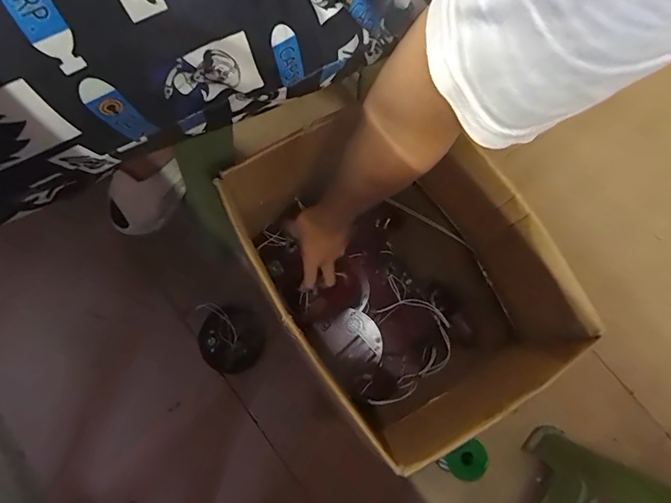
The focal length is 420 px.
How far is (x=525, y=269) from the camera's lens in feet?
1.733

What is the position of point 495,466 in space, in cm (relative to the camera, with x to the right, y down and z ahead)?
(28.9, 39.5, 79.6)

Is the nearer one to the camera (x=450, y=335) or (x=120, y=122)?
(x=120, y=122)

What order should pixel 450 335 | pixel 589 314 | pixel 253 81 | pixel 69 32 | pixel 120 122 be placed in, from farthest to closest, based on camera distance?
pixel 450 335 → pixel 589 314 → pixel 253 81 → pixel 120 122 → pixel 69 32

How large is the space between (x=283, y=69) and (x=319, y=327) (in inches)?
20.05

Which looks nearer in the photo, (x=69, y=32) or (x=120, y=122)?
(x=69, y=32)

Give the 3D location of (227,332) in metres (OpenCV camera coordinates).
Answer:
(-0.204, 0.153, 0.767)

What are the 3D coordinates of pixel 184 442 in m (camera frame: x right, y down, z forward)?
(-0.282, 0.357, 0.755)

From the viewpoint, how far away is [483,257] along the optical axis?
23.37 inches

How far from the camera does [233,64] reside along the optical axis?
26.5 centimetres

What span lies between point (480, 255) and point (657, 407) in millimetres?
676

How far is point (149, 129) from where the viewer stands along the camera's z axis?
0.266 meters

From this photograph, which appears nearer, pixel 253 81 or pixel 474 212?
pixel 253 81

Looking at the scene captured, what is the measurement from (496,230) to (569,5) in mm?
397

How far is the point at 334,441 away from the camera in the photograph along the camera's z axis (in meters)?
0.759

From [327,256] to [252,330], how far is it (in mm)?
251

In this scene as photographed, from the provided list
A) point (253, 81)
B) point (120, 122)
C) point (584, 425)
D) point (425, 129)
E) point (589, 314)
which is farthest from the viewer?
point (584, 425)

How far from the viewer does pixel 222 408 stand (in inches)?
31.18

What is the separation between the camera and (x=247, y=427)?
77.4 cm

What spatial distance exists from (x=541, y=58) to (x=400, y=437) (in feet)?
1.330

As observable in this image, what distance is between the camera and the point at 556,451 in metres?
0.781

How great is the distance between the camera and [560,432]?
83.5 centimetres

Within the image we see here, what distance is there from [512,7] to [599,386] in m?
0.999
